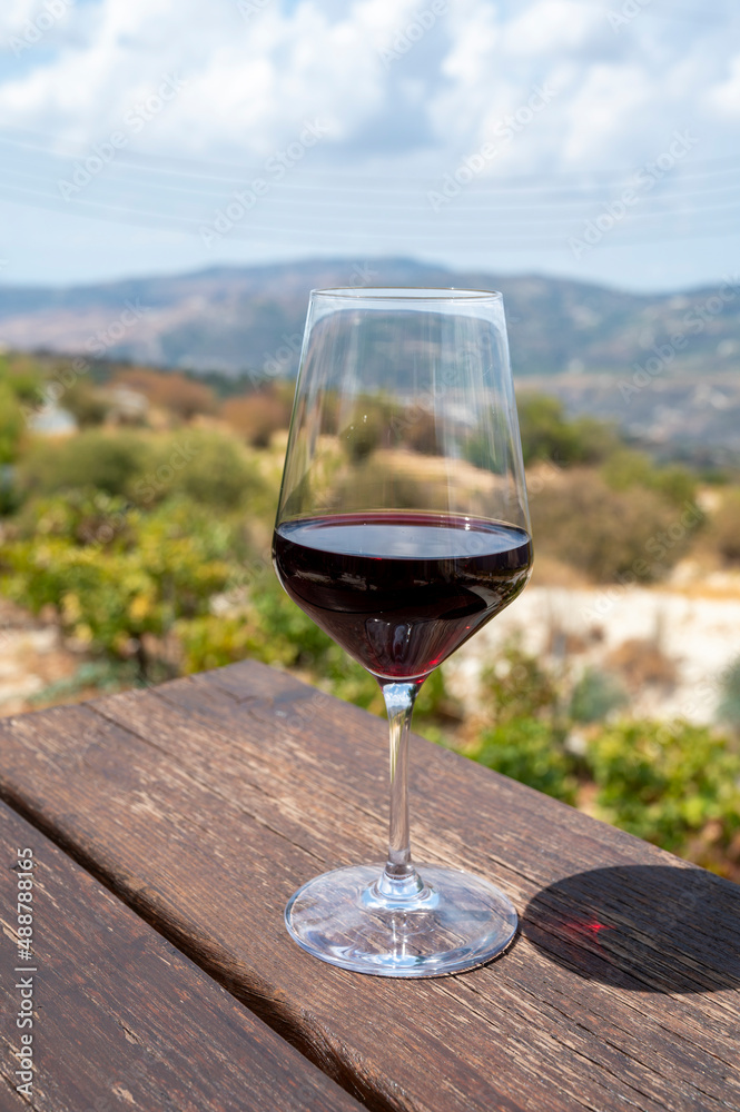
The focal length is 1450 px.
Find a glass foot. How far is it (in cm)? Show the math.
Location: (401, 924)
Edges: (285, 917), (516, 924)
Apparent size = sqrt((516 - 285)^2 + (924 - 917)^2) = 231 px
Actual size: about 8.2 cm
Depth = focal length * actual size / apparent size = 1450 * 8.2 / 231 = 51.5 cm
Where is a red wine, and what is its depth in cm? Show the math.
Location: (402, 582)
Edges: (279, 577), (524, 584)
Apparent size = sqrt((524 - 279)^2 + (584 - 577)^2) = 245 px
Actual size: about 8.4 cm
Depth = focal length * actual size / apparent size = 1450 * 8.4 / 245 = 49.7 cm
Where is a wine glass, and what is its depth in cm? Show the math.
Location: (401, 572)
Edges: (401, 972), (406, 294)
Apparent size = sqrt((406 - 401)^2 + (972 - 294)^2) = 678 px
Actual size: about 23.2 cm
Depth = focal length * actual size / apparent size = 1450 * 23.2 / 678 = 49.6 cm
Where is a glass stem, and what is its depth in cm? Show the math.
Location: (400, 836)
Edges: (400, 683), (400, 899)
Apparent size = 899 - 683 = 216 px
Actual size: about 7.7 cm
Depth = focal length * actual size / apparent size = 1450 * 7.7 / 216 = 51.7 cm
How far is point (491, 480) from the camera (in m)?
0.488
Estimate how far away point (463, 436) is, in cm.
48.2
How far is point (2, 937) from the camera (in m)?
0.493
